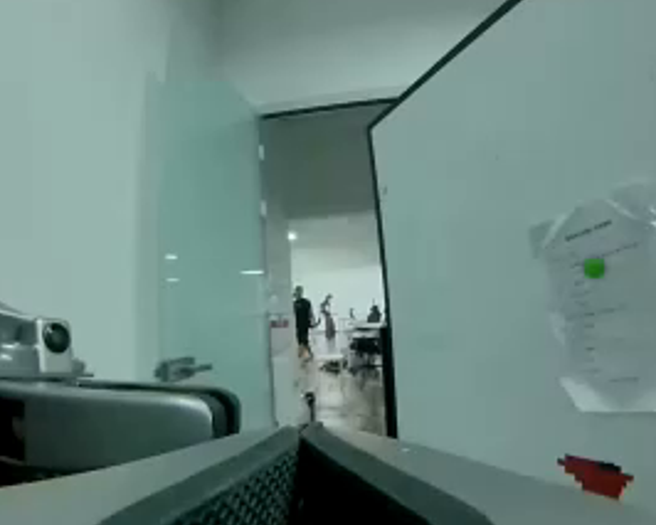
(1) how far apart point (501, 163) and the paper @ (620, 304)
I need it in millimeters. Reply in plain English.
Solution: distance from point (501, 163) to the paper @ (620, 304) is roughly 304 mm
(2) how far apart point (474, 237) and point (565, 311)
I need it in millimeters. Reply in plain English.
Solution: distance from point (474, 237) to point (565, 311) is roughly 225 mm
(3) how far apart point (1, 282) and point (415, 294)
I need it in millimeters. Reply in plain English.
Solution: distance from point (1, 282) to point (415, 294) is roughly 1024 mm
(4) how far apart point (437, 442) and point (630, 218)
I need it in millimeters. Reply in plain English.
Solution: distance from point (437, 442) to point (630, 218) is roughly 591 mm
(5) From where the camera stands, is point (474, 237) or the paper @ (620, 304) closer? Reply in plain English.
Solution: Checking point (474, 237) against the paper @ (620, 304), the one with less depth is the paper @ (620, 304).
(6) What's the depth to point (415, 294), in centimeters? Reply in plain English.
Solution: Point (415, 294) appears at a camera distance of 84 cm.
